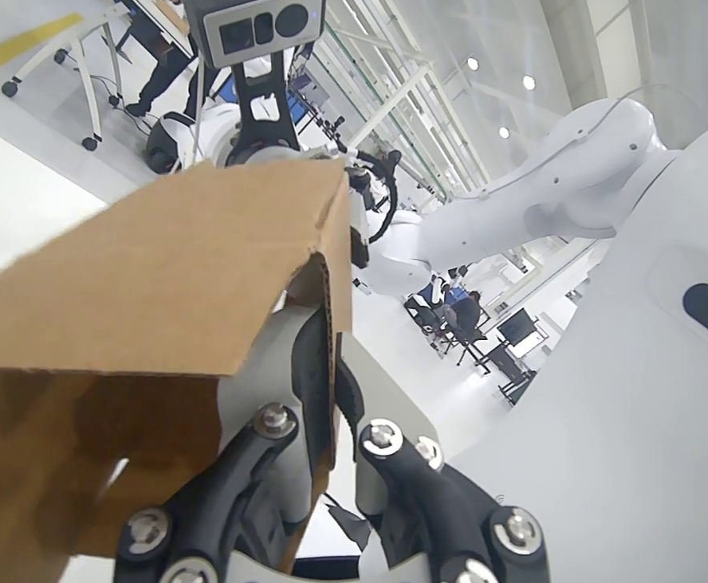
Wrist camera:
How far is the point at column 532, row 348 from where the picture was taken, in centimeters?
519
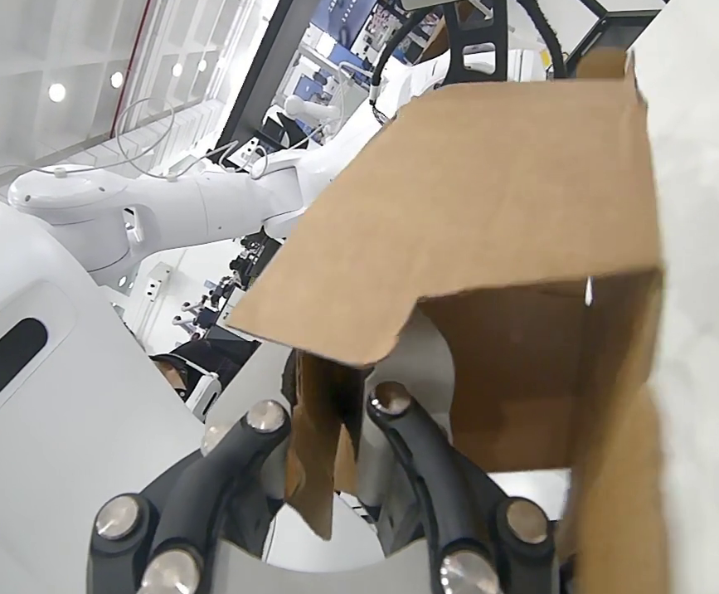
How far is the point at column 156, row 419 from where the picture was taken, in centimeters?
33
